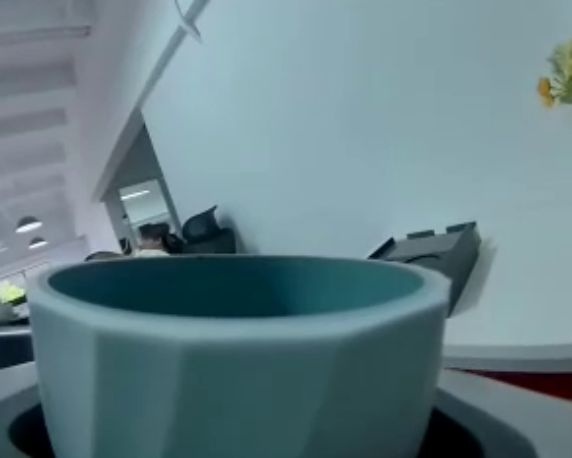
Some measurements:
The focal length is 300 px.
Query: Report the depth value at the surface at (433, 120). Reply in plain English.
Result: Roughly 0.82 m.
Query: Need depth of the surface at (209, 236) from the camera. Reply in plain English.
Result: Depth: 1.65 m.
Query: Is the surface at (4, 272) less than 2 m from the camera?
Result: no
